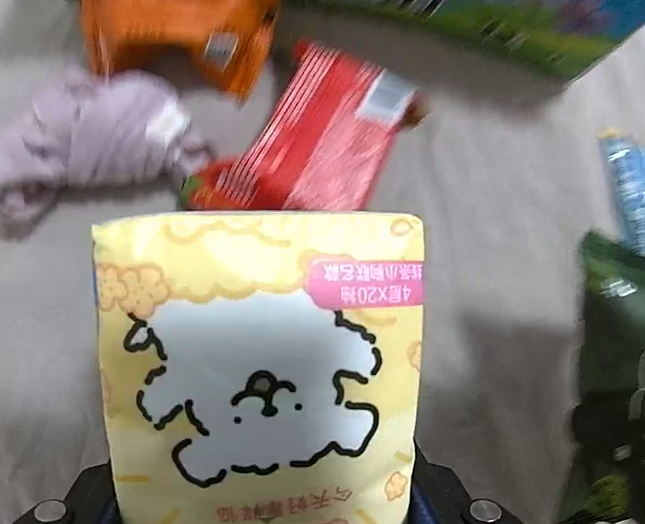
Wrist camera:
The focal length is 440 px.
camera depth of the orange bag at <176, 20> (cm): 14
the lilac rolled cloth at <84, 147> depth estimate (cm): 14
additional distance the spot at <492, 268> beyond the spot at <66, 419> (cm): 4
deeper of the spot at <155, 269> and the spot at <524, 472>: spot at <524, 472>
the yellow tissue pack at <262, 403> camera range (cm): 7
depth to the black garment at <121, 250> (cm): Not in the image.
